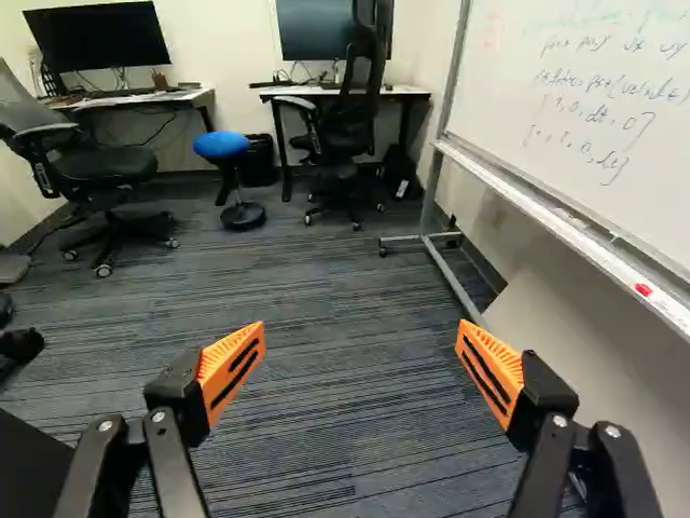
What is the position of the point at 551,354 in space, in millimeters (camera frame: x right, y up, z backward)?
(704, -298, -900)

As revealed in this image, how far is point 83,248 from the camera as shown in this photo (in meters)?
1.687

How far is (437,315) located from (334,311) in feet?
1.691

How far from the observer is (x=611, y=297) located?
0.714m

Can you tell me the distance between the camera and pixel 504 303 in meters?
1.130

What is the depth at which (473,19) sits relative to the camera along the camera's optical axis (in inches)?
37.96

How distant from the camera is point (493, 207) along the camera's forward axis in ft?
4.499

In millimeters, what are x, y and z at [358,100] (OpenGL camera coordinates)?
(28, 971, -1464)

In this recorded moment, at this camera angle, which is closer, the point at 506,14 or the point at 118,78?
the point at 506,14

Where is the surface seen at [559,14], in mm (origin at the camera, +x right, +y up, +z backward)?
(529, 658, -628)

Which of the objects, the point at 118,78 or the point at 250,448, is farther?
the point at 118,78

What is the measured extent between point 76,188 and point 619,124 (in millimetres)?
2106

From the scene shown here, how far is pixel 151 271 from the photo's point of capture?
1526mm

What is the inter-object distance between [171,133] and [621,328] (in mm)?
3160

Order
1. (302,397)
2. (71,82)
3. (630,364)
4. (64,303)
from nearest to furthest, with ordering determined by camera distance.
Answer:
(630,364) → (302,397) → (64,303) → (71,82)

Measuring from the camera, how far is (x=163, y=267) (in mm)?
1558

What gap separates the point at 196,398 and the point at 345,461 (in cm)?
90.6

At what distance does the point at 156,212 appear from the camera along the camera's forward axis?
6.770ft

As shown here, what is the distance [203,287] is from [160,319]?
25.5 centimetres

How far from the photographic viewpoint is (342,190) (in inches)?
85.75

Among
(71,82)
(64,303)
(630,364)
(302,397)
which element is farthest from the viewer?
(71,82)

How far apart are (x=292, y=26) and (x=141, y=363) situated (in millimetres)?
2297

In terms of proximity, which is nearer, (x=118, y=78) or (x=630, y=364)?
(x=630, y=364)
